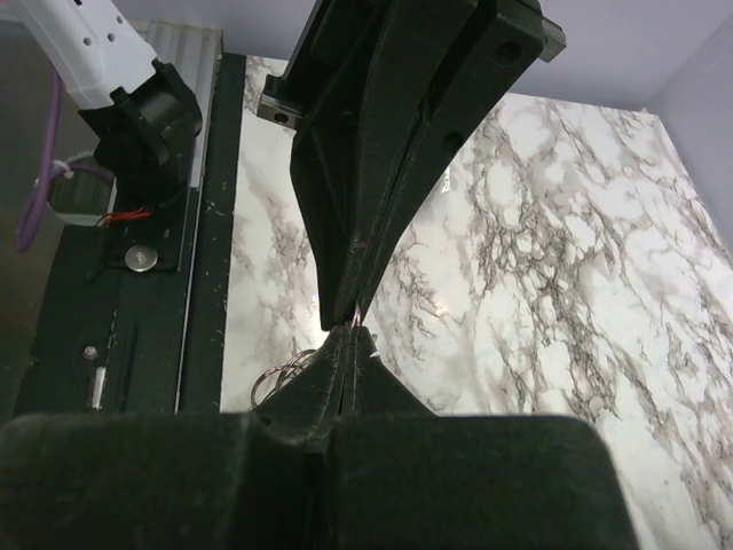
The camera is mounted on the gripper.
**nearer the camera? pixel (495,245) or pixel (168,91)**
pixel (168,91)

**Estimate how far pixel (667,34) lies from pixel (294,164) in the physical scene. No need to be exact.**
roughly 789 mm

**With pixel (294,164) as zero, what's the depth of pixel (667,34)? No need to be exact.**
roughly 510 mm

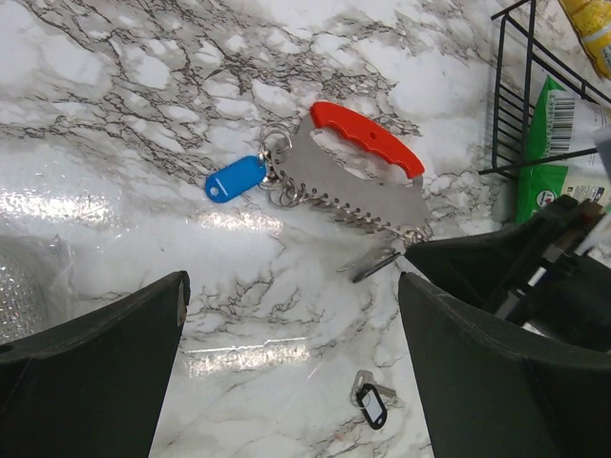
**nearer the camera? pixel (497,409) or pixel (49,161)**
pixel (497,409)

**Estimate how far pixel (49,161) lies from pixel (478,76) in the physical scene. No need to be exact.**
roughly 436 mm

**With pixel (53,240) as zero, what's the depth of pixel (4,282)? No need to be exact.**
roughly -56 mm

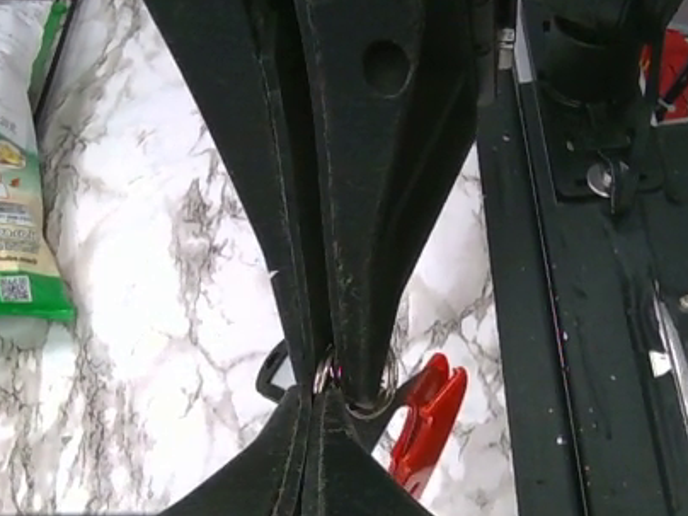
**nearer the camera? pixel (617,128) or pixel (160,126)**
pixel (617,128)

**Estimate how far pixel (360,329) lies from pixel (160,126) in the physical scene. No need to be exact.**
roughly 440 mm

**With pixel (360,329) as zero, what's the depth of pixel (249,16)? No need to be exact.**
roughly -28 mm

